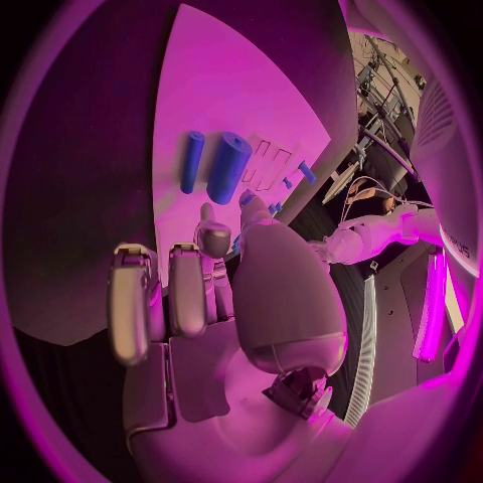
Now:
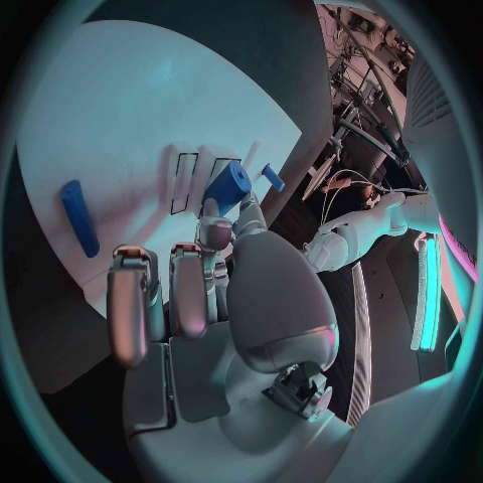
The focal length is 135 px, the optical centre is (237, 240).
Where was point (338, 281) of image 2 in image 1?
[351, 291]
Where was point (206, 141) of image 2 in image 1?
[272, 135]
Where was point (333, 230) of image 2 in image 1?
[351, 228]
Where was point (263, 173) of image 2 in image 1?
[299, 167]
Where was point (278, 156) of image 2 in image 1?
[310, 155]
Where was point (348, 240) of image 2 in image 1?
[363, 239]
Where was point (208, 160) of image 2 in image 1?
[274, 148]
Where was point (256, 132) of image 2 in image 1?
[300, 134]
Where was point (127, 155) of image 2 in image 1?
[230, 129]
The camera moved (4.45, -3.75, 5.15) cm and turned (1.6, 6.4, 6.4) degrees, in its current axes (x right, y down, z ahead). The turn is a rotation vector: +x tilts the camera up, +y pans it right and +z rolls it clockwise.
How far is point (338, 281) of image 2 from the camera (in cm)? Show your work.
In image 1: (351, 291)
Lens distortion: too large to triangulate
Depth by eye: about 185.9 cm
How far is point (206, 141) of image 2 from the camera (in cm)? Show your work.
In image 1: (272, 135)
Lens distortion: too large to triangulate
Depth by eye: about 11.0 cm
